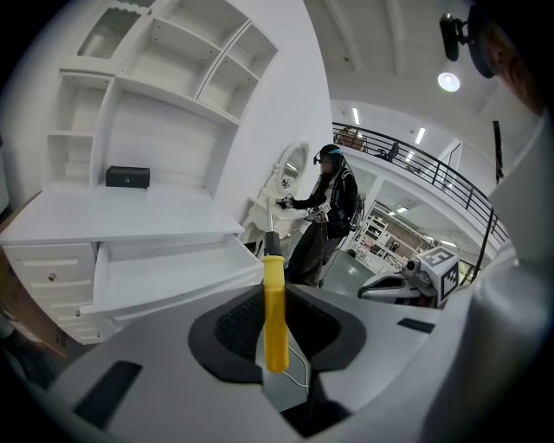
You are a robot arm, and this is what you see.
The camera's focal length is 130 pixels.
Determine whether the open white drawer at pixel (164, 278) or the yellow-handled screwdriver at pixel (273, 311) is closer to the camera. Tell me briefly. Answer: Going with the yellow-handled screwdriver.
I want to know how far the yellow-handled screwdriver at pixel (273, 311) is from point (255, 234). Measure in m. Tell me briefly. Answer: approx 1.72 meters
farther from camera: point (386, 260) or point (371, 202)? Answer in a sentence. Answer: Point (386, 260) is further away.
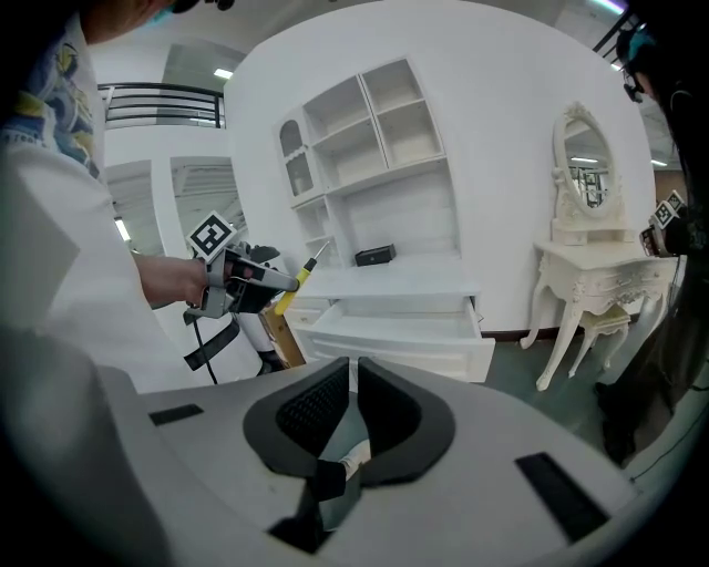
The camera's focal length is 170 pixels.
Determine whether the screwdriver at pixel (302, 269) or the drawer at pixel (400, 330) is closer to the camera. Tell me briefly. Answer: Going with the screwdriver.
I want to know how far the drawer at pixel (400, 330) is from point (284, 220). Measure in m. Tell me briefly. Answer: approx 1.42 meters
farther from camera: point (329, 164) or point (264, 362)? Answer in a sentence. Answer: Point (264, 362) is further away.
